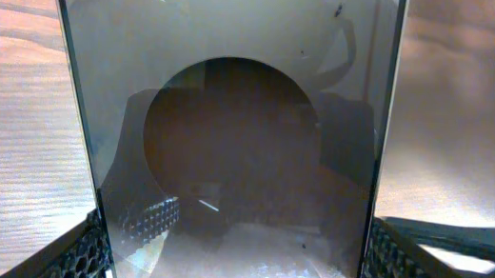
Which way, up or down in the wrist camera picture, should the jaws move so they point straight at the phone?
=> up
Tell me how far into the scene the phone sits, measured from the camera.
=> about 7.9 cm
